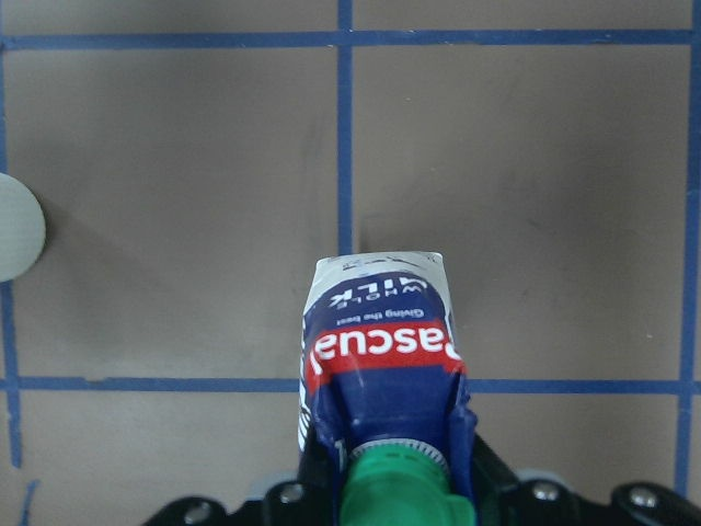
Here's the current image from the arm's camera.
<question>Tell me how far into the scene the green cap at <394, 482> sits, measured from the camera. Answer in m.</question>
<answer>0.126</answer>
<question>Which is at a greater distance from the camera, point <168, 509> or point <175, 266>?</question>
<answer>point <175, 266></answer>
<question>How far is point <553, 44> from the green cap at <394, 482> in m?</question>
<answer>0.306</answer>
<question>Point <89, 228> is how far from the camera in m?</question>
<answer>0.355</answer>
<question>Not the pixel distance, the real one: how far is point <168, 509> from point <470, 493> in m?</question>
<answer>0.075</answer>
